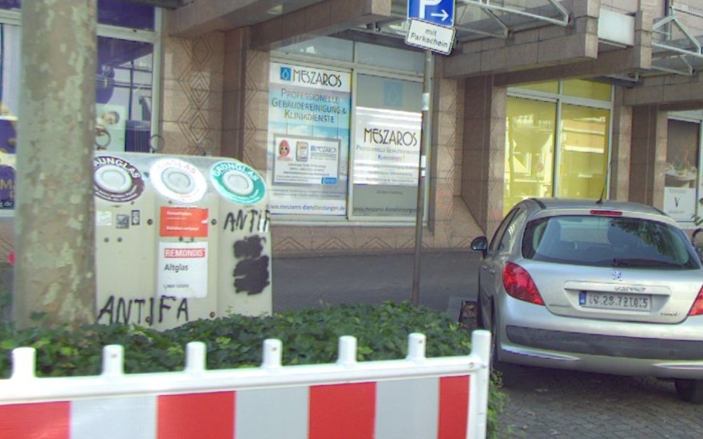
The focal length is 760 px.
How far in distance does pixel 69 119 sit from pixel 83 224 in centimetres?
37

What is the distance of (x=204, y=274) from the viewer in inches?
229

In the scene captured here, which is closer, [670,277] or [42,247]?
[42,247]

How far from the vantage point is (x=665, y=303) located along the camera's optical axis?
551 centimetres

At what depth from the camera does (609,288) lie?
220 inches

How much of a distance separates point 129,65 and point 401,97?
5.38 metres

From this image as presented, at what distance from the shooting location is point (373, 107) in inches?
539

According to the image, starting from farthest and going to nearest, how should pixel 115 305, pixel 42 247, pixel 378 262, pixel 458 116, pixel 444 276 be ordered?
pixel 458 116, pixel 378 262, pixel 444 276, pixel 115 305, pixel 42 247

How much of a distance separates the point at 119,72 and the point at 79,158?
31.0 feet

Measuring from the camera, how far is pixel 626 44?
1252 centimetres

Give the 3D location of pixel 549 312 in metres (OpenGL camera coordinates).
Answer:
(1.43, -0.65, -5.56)

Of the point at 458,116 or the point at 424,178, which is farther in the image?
the point at 458,116

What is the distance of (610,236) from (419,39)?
2.45 m

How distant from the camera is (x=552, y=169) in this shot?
16.6 m

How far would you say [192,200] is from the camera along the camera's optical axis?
5.65 m

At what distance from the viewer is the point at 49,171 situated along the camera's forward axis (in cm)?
263

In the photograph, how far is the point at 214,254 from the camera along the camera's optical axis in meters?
5.81

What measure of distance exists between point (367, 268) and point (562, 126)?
845 cm

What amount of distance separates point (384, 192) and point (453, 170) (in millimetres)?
1965

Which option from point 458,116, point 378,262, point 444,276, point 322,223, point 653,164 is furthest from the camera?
point 653,164

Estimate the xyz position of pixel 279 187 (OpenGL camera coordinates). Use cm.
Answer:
(-122, 53, -1275)

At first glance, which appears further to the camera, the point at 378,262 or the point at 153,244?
the point at 378,262

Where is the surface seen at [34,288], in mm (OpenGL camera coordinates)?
(-1103, -228, -2613)
